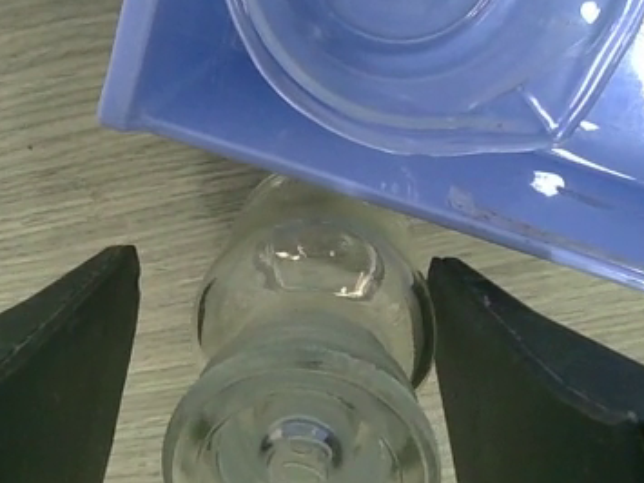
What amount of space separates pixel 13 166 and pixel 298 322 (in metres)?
0.108

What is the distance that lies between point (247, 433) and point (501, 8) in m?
0.111

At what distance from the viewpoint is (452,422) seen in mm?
132

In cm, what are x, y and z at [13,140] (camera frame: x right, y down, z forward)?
(-7.8, -2.5, 17.4)

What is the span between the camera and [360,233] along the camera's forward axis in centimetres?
12.2

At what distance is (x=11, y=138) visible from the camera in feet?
0.570

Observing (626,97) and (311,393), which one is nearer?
(311,393)

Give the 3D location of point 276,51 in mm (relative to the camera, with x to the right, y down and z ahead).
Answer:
(-6, -26, 94)

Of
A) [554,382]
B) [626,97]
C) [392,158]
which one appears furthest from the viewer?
[626,97]

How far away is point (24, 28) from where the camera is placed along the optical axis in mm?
164

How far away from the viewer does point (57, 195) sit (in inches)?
7.02

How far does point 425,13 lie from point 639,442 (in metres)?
0.118

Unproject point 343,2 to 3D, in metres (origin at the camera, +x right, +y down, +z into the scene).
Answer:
(0.005, -0.054, 0.158)

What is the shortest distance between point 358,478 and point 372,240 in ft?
0.128

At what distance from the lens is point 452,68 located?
0.533 ft

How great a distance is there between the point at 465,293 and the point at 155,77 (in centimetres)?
6.4

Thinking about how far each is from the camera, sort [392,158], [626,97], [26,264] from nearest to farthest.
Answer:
[392,158] → [626,97] → [26,264]

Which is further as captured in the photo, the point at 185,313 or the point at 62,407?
the point at 185,313

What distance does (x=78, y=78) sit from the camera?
0.551 feet

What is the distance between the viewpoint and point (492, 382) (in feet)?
0.350

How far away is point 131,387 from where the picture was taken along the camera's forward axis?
19.6cm

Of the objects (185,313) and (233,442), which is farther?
(185,313)

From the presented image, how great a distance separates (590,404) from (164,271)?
12.8cm
